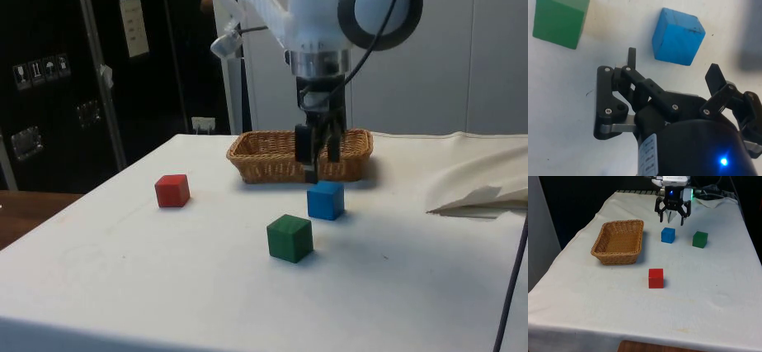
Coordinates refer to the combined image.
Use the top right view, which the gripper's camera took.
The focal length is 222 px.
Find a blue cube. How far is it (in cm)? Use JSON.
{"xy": [677, 36], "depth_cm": 26.5}
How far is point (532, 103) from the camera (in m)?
0.385
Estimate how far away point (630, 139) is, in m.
0.464
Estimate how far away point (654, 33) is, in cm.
31.3
